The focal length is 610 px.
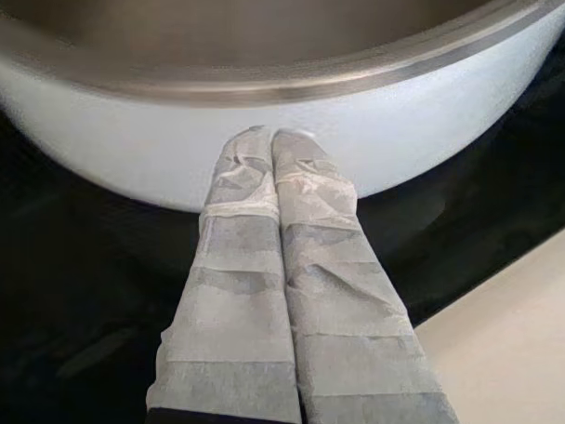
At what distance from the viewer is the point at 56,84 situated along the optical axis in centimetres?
18.8

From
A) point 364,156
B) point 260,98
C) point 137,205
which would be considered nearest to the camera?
point 260,98

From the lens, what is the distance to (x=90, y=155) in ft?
0.82

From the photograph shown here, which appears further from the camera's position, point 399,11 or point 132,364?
point 399,11

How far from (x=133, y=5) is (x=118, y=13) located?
0.01 meters

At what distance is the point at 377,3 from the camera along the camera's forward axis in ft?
1.09

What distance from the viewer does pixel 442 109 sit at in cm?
23.0

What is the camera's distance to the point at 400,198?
0.964 feet

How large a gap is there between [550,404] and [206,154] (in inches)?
6.79

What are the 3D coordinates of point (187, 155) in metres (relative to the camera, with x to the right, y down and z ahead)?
(-0.037, -0.021, 0.226)

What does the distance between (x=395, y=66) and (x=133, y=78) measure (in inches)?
3.10

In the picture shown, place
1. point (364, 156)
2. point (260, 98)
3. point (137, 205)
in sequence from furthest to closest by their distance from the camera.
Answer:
point (137, 205)
point (364, 156)
point (260, 98)

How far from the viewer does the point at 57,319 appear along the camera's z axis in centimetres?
26.3

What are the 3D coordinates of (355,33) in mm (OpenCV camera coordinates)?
(38, -95, 322)

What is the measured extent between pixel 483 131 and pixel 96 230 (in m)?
0.19

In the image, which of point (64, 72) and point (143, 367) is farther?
point (143, 367)

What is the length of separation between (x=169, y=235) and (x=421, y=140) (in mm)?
120

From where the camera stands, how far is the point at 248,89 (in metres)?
0.18

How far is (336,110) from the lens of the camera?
0.662 feet

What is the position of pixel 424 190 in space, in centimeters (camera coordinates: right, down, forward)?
(6.6, -1.1, 29.6)

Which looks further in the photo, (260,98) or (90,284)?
(90,284)

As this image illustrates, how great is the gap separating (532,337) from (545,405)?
2.8 cm

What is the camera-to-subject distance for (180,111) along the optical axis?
0.19 m
